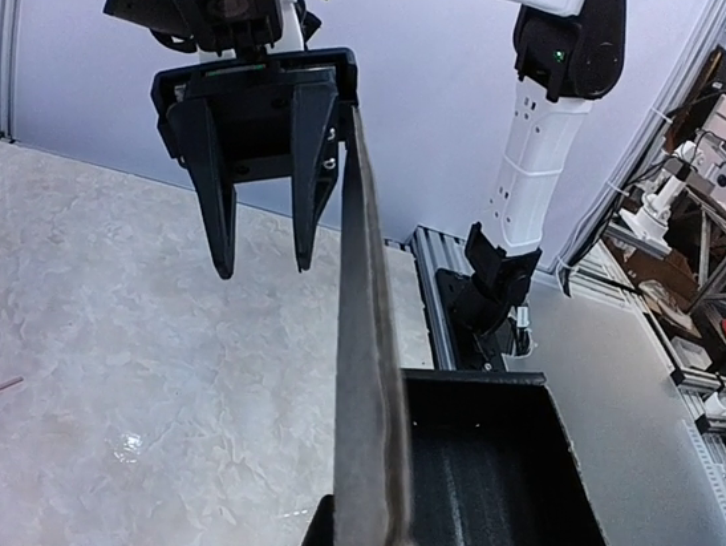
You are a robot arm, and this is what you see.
which farther the surface at (x=125, y=28) or the surface at (x=48, y=225): the surface at (x=125, y=28)
the surface at (x=7, y=334) camera depth: 35 cm
farthest of the surface at (x=158, y=482) and the surface at (x=242, y=117): the surface at (x=158, y=482)
distance camera to the surface at (x=174, y=270): 50 cm
